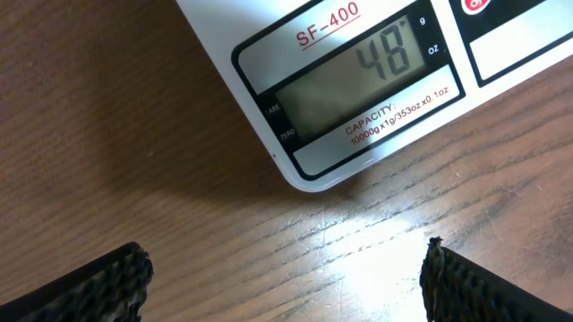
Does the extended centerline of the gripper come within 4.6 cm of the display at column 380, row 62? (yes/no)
no
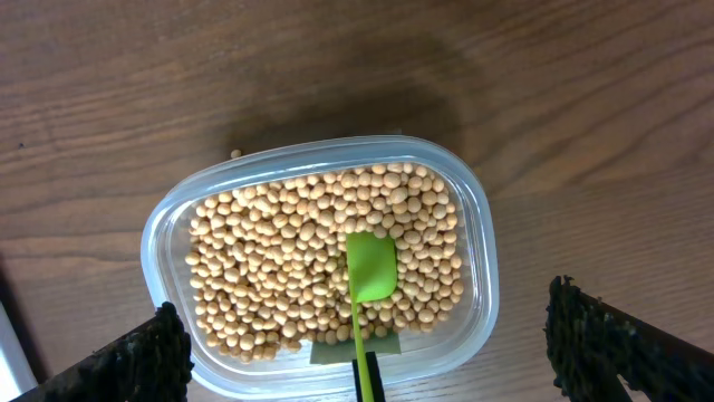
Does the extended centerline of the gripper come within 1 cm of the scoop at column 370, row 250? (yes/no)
no
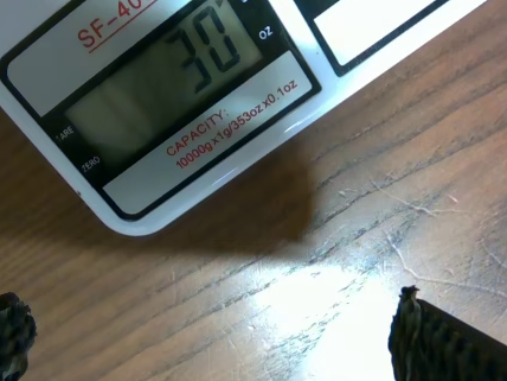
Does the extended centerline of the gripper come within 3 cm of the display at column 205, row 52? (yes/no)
no
